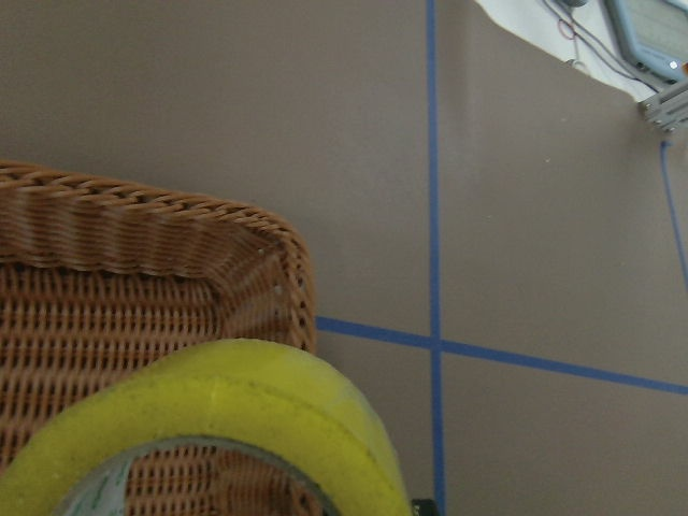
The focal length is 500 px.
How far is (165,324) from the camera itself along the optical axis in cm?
30.4

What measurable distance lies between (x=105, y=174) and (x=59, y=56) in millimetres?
90

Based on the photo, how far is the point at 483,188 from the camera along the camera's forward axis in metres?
0.516

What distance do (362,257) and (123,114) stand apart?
20.8 centimetres

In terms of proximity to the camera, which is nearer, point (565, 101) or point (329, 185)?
point (329, 185)

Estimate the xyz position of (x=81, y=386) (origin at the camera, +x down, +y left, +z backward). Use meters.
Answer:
(0.070, 0.144, -0.274)

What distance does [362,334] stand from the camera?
0.391 meters

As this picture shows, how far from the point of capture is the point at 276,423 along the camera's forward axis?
0.114 meters

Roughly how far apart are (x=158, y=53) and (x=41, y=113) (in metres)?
0.099

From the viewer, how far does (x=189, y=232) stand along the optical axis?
10.92 inches

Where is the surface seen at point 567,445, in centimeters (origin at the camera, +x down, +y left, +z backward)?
(17.4, -20.8, -46.6)

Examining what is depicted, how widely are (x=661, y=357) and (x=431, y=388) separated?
35.3cm

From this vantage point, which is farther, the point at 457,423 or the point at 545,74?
the point at 545,74

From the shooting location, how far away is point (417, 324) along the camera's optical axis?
0.420 m

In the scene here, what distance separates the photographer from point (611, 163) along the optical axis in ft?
2.193

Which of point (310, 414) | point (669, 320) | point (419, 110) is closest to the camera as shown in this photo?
point (310, 414)

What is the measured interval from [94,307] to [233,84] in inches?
8.25

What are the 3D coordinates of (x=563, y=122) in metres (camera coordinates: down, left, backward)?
(-0.176, -0.280, -0.635)

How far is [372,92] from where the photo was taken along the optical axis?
47.8 cm

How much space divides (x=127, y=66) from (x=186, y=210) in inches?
6.35

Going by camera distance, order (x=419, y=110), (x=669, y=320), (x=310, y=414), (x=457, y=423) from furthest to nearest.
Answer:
1. (x=669, y=320)
2. (x=419, y=110)
3. (x=457, y=423)
4. (x=310, y=414)

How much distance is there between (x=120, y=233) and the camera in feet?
0.870

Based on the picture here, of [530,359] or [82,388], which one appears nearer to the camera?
[82,388]
